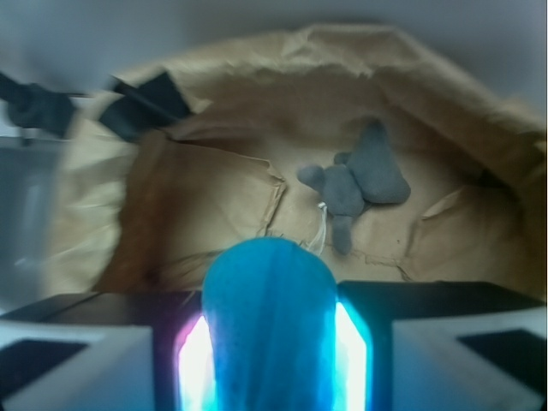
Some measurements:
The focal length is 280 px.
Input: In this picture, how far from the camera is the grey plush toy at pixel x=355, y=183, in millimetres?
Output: 200 mm
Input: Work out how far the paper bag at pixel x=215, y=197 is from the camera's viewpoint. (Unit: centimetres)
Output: 22.9 cm
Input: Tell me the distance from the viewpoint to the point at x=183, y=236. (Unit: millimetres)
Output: 226 mm
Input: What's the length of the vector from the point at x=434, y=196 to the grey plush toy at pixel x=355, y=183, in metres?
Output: 0.063 m
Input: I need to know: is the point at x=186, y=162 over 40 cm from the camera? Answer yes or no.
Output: No
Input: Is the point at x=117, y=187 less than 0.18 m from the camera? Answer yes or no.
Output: Yes
